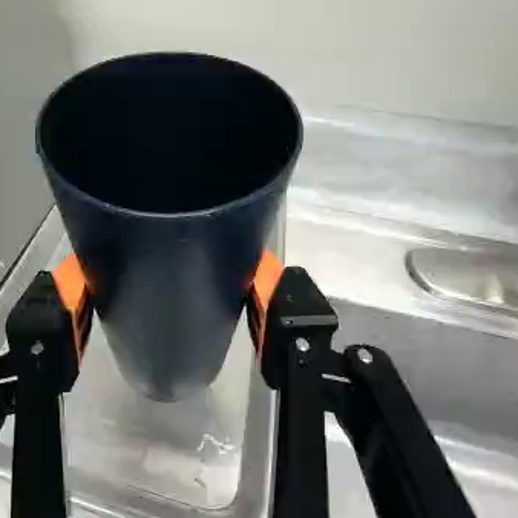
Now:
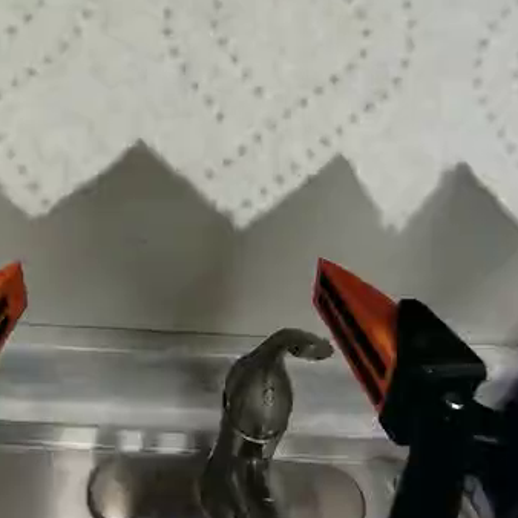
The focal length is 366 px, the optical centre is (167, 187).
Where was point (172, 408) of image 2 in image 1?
[484, 219]
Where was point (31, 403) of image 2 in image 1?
[325, 192]
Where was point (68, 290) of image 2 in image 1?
[423, 59]
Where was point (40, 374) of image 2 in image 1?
[350, 159]
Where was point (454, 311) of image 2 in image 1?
out of view
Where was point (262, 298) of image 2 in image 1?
out of view
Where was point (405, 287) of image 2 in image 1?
out of view
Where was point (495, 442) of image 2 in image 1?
on the gripper
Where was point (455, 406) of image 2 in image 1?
on the gripper
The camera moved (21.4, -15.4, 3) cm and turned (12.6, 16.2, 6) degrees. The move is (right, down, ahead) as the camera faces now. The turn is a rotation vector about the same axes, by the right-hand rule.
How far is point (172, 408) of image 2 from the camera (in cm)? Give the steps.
Match in image 1: (484, 219)
Lens distortion: small
Without the rotation = (484, 219) rotated by (-12.6, -16.2, -6) degrees = (347, 266)
Parallax in x = 347 - 172 = 175 px
Pixels from centre = 347 - 167 = 180 px
Depth = (focal length * move right - pixels from centre * move ahead) / parallax = (366 * 21.4 - 180 * 3) / 175 = (7832.4 - 540) / 175 = 7292.4 / 175 = 41.7 cm
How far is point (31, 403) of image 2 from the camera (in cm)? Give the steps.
Match in image 1: (325, 192)
Lens distortion: small
Without the rotation = (325, 192) rotated by (-12.6, -16.2, -6) degrees = (219, 260)
Parallax in x = 219 - 31 = 188 px
Pixels from centre = 219 - 167 = 52 px
Depth = (focal length * move right - pixels from centre * move ahead) / parallax = (366 * 21.4 - 52 * 3) / 188 = (7832.4 - 156) / 188 = 7676.4 / 188 = 40.8 cm
